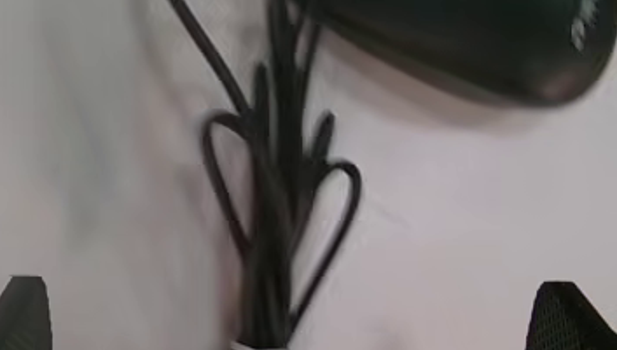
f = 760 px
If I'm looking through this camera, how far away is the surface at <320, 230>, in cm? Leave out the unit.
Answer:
20.4
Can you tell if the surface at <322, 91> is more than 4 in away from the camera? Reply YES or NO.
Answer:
YES.
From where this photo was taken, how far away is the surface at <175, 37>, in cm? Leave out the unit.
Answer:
18.9
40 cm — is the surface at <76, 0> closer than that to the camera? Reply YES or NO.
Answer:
YES.
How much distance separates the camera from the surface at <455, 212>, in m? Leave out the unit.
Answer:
0.225
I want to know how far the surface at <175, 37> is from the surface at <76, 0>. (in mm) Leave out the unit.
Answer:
25
